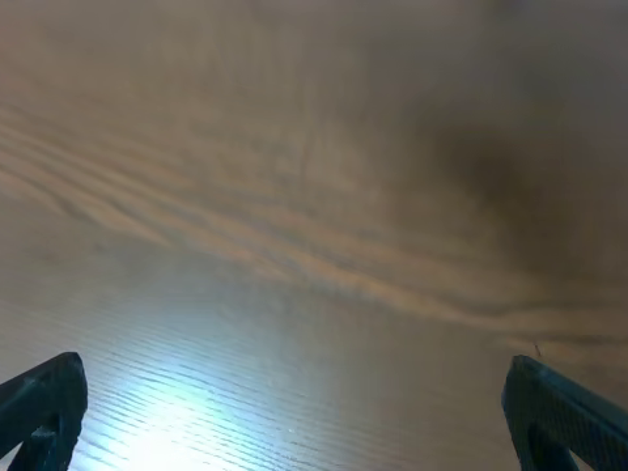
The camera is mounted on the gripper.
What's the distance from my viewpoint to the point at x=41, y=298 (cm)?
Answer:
About 31.7 centimeters.
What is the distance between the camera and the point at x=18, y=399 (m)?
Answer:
The point at x=18, y=399 sits about 0.070 meters away.
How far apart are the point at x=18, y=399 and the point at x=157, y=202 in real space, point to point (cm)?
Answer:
My estimate is 27.0 centimeters.
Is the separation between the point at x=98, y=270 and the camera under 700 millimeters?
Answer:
Yes
